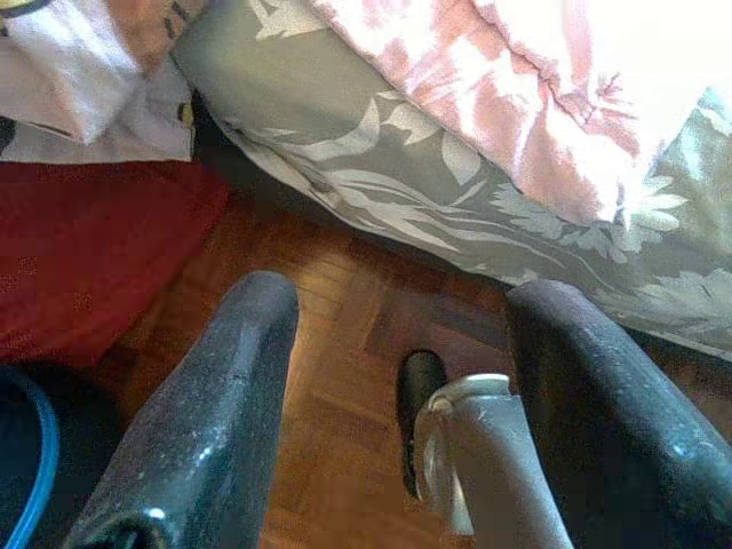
The z-distance from the camera to the point at (400, 376) is 65.1 centimeters.
Looking at the point at (550, 199) and the point at (658, 276), the one further back is the point at (658, 276).
The picture puts the point at (205, 411) at a depth of 5.9 centimeters.
The z-distance from the camera to the point at (582, 412) is 7.0 centimeters.
